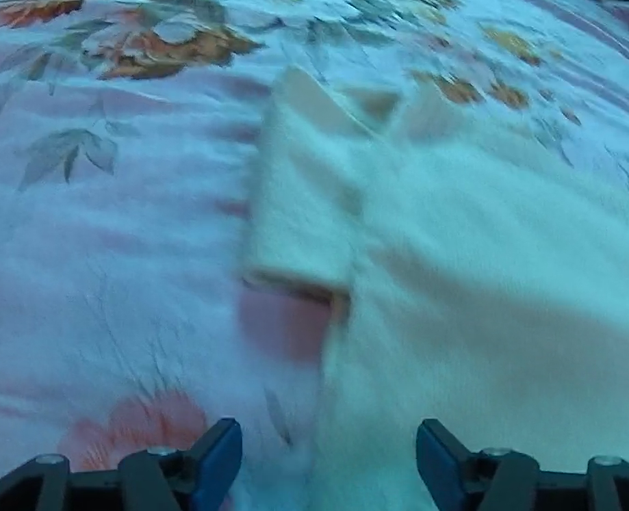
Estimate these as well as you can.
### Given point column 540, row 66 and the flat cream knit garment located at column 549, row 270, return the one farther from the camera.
point column 540, row 66

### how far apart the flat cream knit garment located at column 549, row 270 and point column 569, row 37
52.1 cm

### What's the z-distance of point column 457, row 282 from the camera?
21.7 cm

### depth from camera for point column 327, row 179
24.2 cm

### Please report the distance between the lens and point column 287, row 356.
18.7 cm

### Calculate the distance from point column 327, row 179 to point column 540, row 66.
36.0 cm

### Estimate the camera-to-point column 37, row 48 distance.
31.1 cm

